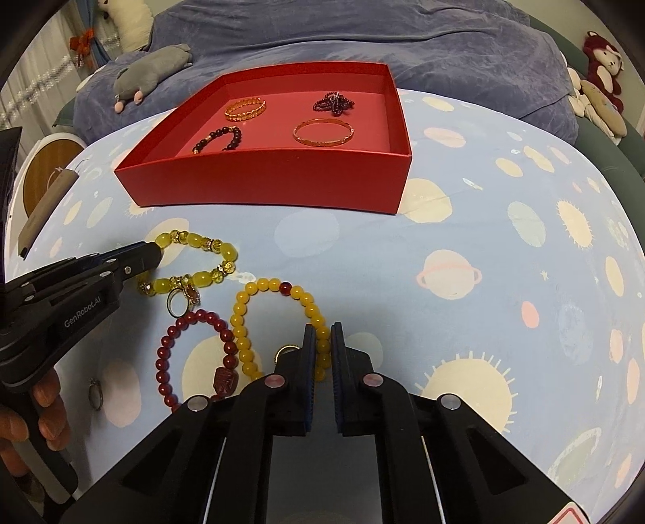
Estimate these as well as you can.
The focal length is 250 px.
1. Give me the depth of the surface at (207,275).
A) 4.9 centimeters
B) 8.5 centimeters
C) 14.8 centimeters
C) 14.8 centimeters
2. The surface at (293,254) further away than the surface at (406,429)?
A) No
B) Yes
B) Yes
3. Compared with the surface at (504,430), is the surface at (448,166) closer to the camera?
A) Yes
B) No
B) No
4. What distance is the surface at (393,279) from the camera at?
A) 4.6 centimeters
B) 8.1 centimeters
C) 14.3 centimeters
C) 14.3 centimeters
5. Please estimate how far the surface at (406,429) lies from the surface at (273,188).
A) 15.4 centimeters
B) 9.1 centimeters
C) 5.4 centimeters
A) 15.4 centimeters
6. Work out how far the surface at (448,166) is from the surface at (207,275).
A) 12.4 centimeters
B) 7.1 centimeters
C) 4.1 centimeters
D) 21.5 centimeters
D) 21.5 centimeters
